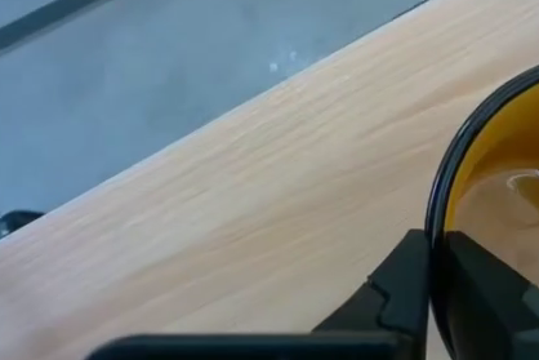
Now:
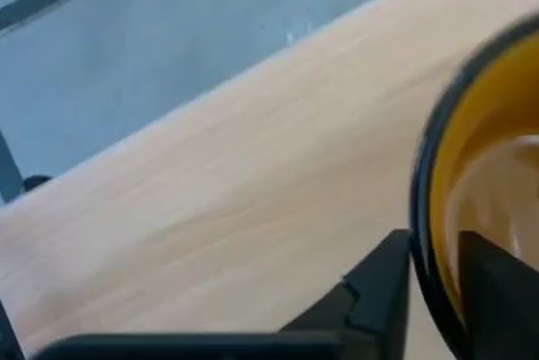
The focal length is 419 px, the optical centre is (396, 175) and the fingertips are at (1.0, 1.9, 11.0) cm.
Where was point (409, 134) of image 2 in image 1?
[392, 171]
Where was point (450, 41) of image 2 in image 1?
[426, 82]
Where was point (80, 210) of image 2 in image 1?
[68, 248]
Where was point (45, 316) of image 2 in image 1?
[29, 354]
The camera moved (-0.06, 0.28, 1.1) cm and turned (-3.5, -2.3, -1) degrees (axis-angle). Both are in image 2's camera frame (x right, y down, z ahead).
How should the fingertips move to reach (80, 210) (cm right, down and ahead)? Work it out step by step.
In image 1: (68, 248)
Lens distortion: small
Corrected for the turn = (68, 248) rotated by (3.5, 2.3, 1) degrees = (96, 215)
Disparity in x = 96 − 80 = 16 px
Pixels from centre = 96 − 396 = -300 px
Depth = (focal length × move right − pixels from centre × move ahead) / disparity = (419 × (-0.06) − (-300) × 1.1) / 16 = (-25.14 − (-330)) / 16 = 304.86 / 16 = 19.1 cm
Right of the camera ≈ -14.6 cm
Down from the camera ≈ 1.6 cm
Offset = (right, down, depth) − fingertips = (-14.6, 1.6, 19.1) − (1.0, 1.9, 11.0) = (-15.6, -0.3, 8.1) cm
Would closing now pinch that exact spot? no
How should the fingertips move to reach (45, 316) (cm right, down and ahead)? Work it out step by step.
In image 1: (29, 354)
Lens distortion: small
Corrected for the turn = (29, 354) rotated by (3.5, 2.3, 1) degrees = (63, 313)
Disparity in x = 63 − 45 = 18 px
Pixels from centre = 63 − 396 = -333 px
Depth = (focal length × move right − pixels from centre × move ahead) / disparity = (419 × (-0.06) − (-333) × 1.1) / 18 = (-25.14 − (-366.3)) / 18 = 341.16 / 18 = 19.0 cm
Right of the camera ≈ -16.2 cm
Down from the camera ≈ 6.4 cm
Offset = (right, down, depth) − fingertips = (-16.2, 6.4, 19.0) − (1.0, 1.9, 11.0) = (-17.2, 4.5, 8.0) cm
Would closing now pinch that exact spot? no
